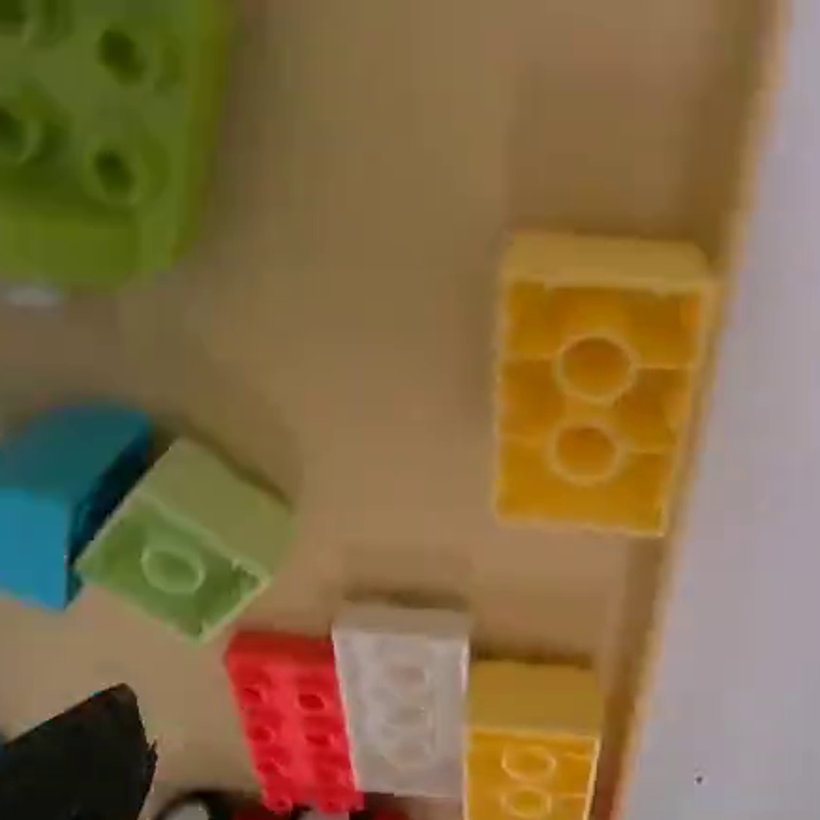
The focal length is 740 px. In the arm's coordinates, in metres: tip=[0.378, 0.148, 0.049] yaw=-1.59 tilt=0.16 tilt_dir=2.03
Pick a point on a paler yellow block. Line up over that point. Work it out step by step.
Paler yellow block: at (531, 712)
Spot straight below the gripper: (538, 518)
Offset right in the image ~ -0.001 m
Offset up in the image ~ -0.062 m
Image right, in the arm's axes = (cos(yaw), sin(yaw)) = (cos(-1.59), sin(-1.59)) = (-0.019, -1.000)
Image up, in the arm's axes = (-sin(yaw), cos(yaw)) = (1.000, -0.019)
Move = offset right * image right + offset up * image up = -0.001 * (-0.019, -1.000) + (-0.062) * (1.000, -0.019) = (-0.062, 0.002) m
New position = tip + move = (0.378, 0.148) + (-0.062, 0.002) = (0.316, 0.150) m
Distance to move = sqrt((-0.062)**2 + 0.002**2) = 0.062 m
Lined up already (within 0.02 m)? 0.062 >= 0.02, so no
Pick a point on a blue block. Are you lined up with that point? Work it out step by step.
Blue block: at (6, 530)
Spot straight below the gripper: (538, 518)
Offset right in the image ~ -0.103 m
Offset up in the image ~ -0.005 m
Image right, in the arm's axes = (cos(yaw), sin(yaw)) = (cos(-1.59), sin(-1.59)) = (-0.019, -1.000)
Image up, in the arm's axes = (-sin(yaw), cos(yaw)) = (1.000, -0.019)
Move = offset right * image right + offset up * image up = -0.103 * (-0.019, -1.000) + (-0.005) * (1.000, -0.019) = (-0.003, 0.103) m
New position = tip + move = (0.378, 0.148) + (-0.003, 0.103) = (0.375, 0.251) m
Distance to move = sqrt((-0.003)**2 + 0.103**2) = 0.103 m
Lined up (within 0.02 m)? 0.103 >= 0.02, so no
